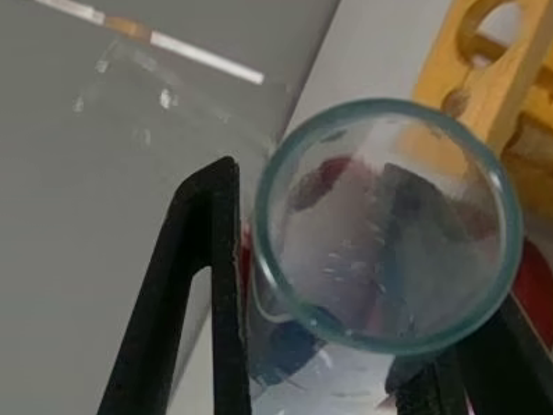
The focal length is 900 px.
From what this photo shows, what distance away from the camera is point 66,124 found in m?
0.428

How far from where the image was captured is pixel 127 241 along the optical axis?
0.470 metres

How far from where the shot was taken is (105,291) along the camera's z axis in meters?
0.474

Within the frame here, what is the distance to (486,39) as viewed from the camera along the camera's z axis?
0.873 feet

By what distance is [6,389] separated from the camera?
465 millimetres

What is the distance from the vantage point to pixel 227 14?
0.450 meters

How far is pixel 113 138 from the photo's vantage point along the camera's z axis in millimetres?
443

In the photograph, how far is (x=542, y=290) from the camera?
0.320 meters
